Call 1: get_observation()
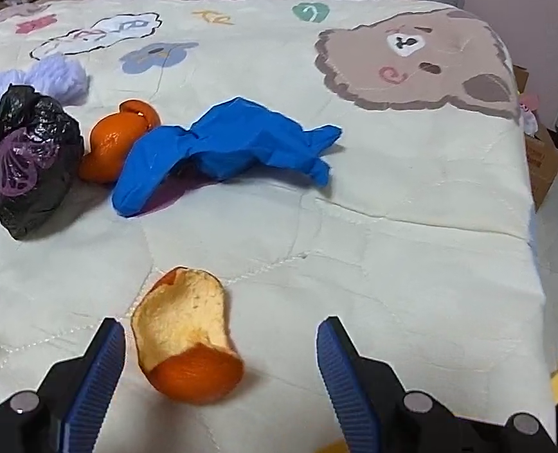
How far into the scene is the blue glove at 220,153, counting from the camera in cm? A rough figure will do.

20 cm

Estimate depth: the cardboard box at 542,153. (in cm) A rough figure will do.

98 cm

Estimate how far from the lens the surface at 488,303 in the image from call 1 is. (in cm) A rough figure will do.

17 cm

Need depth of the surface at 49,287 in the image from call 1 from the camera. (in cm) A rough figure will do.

17 cm

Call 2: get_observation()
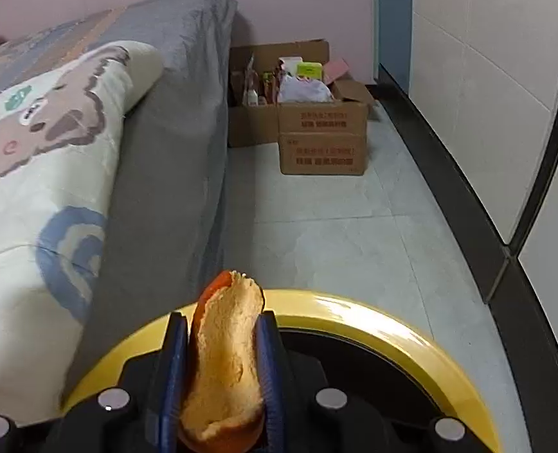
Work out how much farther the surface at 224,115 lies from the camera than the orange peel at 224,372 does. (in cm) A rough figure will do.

85 cm

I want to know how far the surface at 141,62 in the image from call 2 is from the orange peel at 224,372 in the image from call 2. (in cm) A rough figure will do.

49 cm

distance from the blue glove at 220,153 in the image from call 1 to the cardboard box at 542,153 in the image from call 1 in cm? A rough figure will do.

116 cm

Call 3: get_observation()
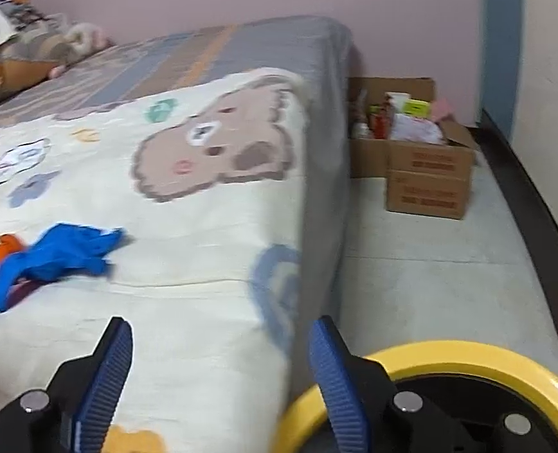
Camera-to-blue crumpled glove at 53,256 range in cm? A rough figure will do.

28 cm

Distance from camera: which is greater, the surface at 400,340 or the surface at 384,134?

the surface at 384,134

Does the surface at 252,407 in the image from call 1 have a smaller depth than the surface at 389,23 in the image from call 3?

yes

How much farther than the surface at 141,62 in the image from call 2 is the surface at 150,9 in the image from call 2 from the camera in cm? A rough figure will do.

66 cm

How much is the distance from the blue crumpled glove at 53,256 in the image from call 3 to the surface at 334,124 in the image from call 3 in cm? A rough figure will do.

69 cm

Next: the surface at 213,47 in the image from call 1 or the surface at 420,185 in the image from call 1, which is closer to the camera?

the surface at 420,185 in the image from call 1

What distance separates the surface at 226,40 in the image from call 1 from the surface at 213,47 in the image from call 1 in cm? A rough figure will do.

3 cm

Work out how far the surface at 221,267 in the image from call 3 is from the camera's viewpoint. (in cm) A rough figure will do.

29 cm

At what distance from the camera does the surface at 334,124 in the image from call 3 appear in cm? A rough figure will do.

85 cm

